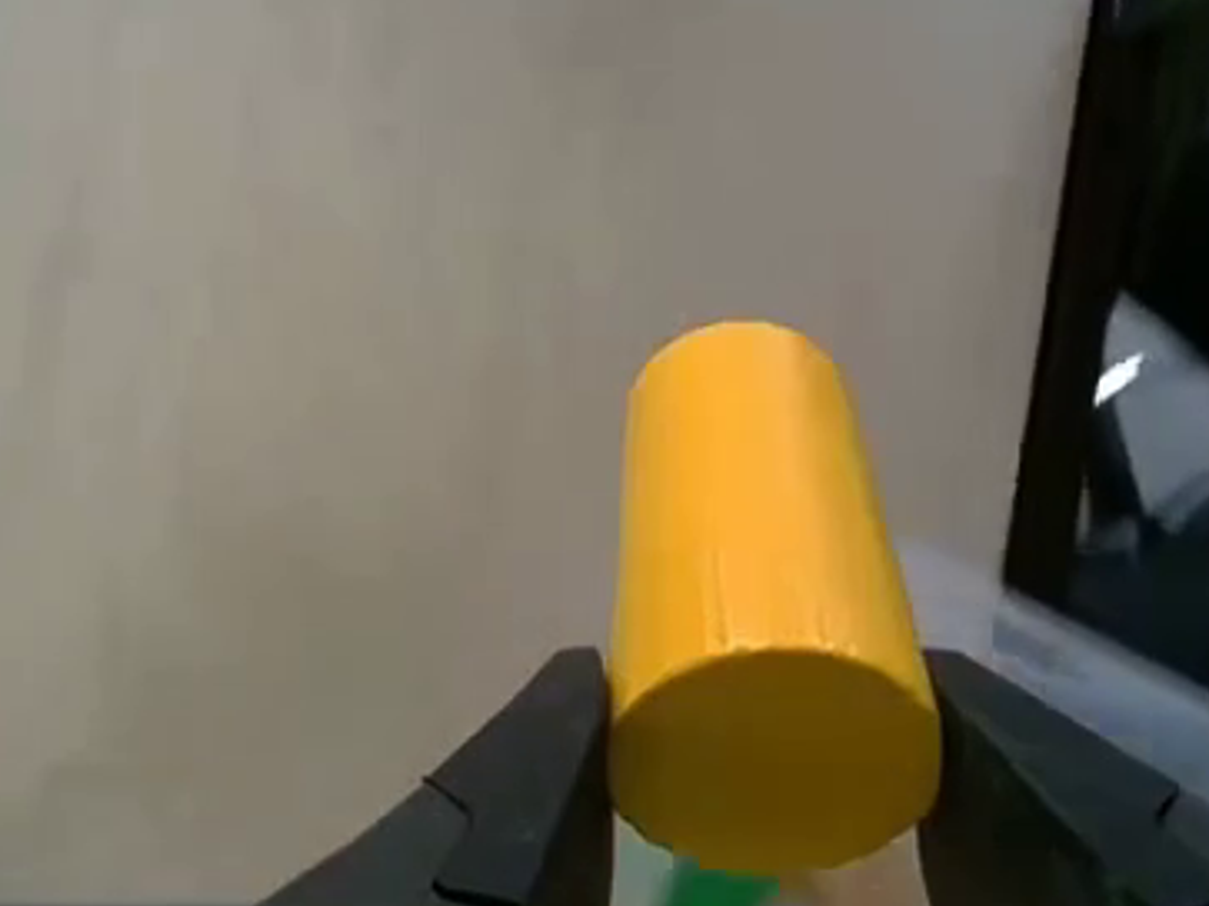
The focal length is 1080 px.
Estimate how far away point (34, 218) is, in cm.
25.0
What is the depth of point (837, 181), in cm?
32.3
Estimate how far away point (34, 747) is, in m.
0.248
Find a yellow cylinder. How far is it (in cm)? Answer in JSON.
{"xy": [771, 681], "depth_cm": 9.0}
